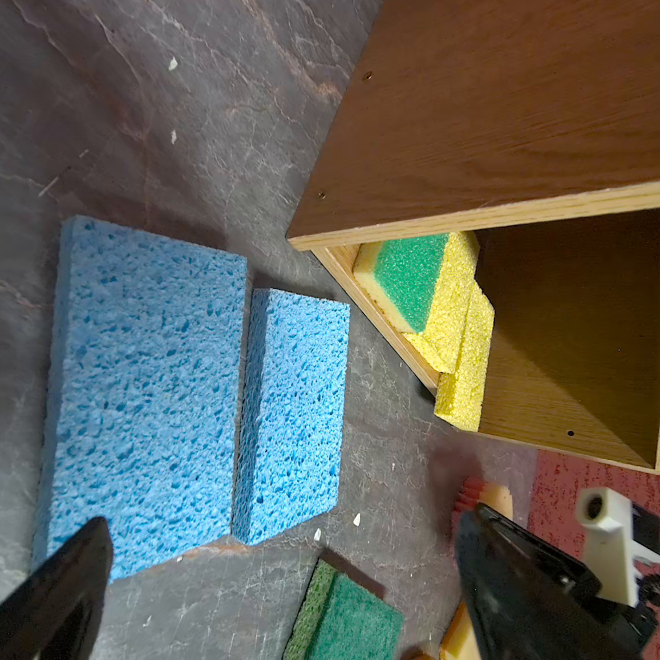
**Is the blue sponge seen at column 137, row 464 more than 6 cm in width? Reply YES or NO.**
YES

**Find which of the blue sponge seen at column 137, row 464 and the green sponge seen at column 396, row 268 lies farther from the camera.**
the green sponge

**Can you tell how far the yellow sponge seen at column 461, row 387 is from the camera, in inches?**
roughly 13.5 in

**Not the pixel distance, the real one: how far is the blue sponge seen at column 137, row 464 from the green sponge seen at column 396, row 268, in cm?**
roughly 17.7 cm

